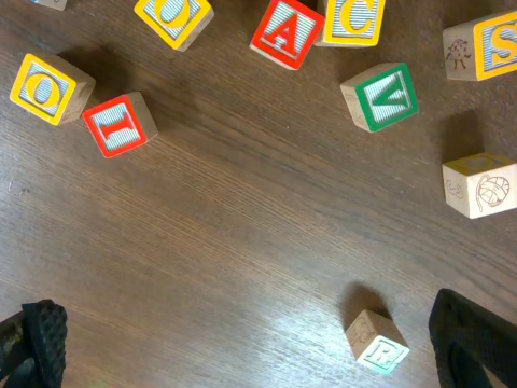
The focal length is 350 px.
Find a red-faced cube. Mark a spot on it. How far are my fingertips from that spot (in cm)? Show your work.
Where the fingertips would meet: pixel (234, 318), depth: about 9.5 cm
Red-faced cube: pixel (291, 25), depth: about 18.6 cm
Ahead = object depth - fingertip depth = 18.6 - 9.5 = 9.1 cm
Right of the fingertips: about 3.0 cm
Down from the fingertips: about -12.4 cm
Total distance = sqrt(ahead^2 + right^2 + down^2) = sqrt(9.1^2 + 3.0^2 + (-12.4)^2) = 15.7 cm
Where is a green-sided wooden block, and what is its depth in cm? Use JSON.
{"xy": [379, 93], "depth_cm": 19.8}
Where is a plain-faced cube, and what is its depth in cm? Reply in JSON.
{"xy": [374, 337], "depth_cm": 25.6}
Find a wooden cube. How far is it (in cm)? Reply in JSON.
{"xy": [487, 43], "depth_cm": 18.7}
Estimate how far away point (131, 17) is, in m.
0.213
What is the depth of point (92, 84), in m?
0.218
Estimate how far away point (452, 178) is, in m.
0.232
